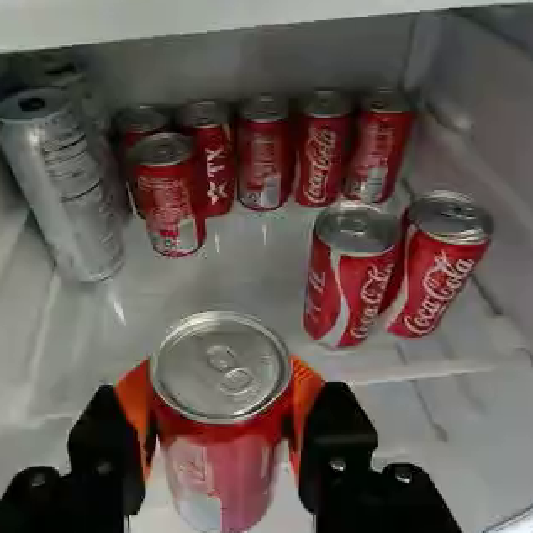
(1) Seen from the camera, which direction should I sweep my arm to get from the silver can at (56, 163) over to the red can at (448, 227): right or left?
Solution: Right.
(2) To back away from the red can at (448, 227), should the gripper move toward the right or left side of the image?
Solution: Left.
